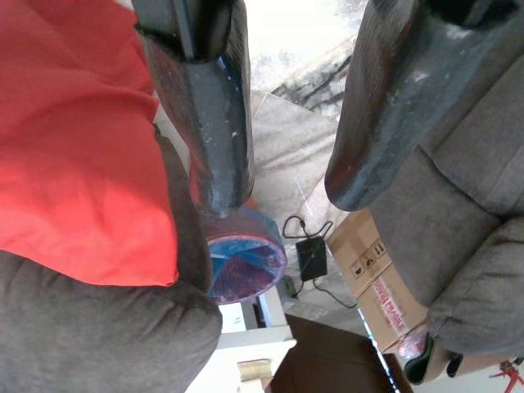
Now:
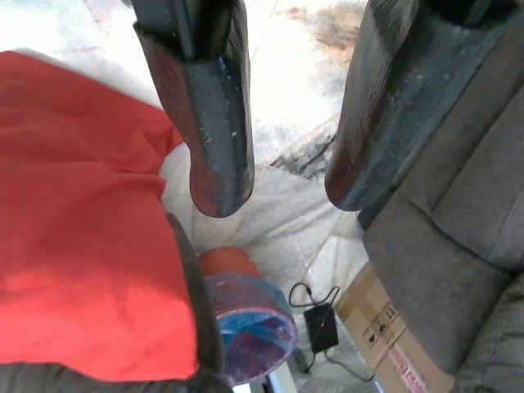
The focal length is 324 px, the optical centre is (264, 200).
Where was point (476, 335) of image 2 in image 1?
[455, 273]
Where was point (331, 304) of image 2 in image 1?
[323, 237]
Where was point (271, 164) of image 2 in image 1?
[272, 92]
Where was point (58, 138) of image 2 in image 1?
[36, 43]
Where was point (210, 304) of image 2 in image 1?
[201, 228]
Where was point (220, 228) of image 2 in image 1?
hidden
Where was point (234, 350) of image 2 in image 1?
[227, 273]
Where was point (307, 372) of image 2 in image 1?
[295, 296]
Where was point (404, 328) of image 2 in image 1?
[389, 264]
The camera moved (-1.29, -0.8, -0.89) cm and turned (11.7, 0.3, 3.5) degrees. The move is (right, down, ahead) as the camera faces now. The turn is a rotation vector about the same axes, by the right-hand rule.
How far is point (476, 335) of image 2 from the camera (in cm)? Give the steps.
Same point in image 1: (455, 273)
Lens distortion: small
Without the rotation = (455, 273) rotated by (-11.7, -0.3, -3.5) degrees = (472, 334)
Shift in x = 472 - 476 = -4 px, too small to triangulate
Depth by eye ≈ 56.9 cm
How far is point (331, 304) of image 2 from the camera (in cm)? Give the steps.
Same point in image 1: (323, 237)
Lens distortion: small
Without the rotation = (323, 237) rotated by (-11.7, -0.3, -3.5) degrees = (328, 303)
Shift in x = 328 - 331 = -3 px, too small to triangulate
Depth by eye ≈ 112.3 cm
